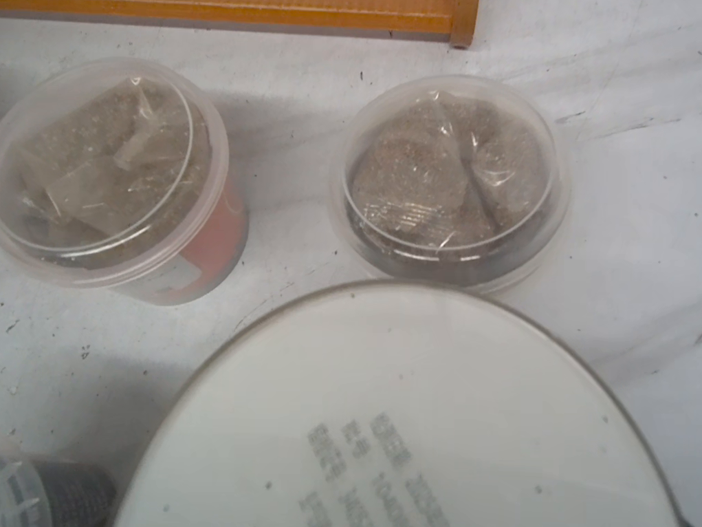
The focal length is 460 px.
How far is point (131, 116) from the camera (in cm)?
16.4
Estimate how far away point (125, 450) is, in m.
0.177
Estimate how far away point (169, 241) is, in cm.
15.0
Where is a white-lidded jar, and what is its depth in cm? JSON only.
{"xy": [110, 201], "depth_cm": 15.2}
